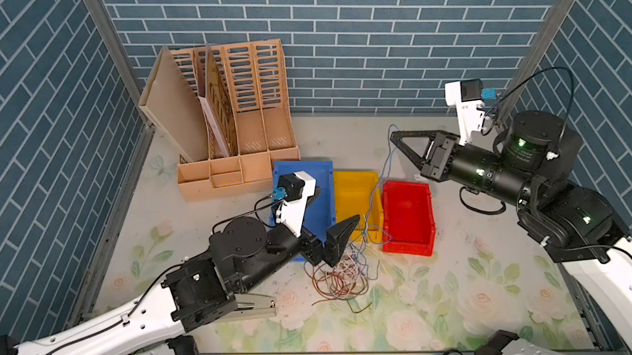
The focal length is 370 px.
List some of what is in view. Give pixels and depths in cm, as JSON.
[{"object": "pink framed printed board", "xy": [213, 105], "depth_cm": 90.4}, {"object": "peach desk file organizer", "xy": [234, 96], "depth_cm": 116.1}, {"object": "beige folder board", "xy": [168, 97], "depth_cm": 99.0}]
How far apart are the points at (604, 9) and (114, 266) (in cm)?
130.6
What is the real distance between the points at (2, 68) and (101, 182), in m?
0.404
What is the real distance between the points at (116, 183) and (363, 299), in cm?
77.4
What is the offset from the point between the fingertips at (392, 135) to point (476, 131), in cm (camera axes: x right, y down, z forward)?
10.3, -0.4, -6.3
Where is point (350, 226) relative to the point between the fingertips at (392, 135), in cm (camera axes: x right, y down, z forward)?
-6.3, 14.4, 1.3
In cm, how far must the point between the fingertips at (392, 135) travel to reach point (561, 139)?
22.7
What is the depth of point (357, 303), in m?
0.850
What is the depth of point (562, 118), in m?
0.985
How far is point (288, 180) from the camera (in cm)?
51.8
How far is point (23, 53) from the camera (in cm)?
72.5
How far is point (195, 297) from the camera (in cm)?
49.0
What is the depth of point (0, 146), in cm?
66.7
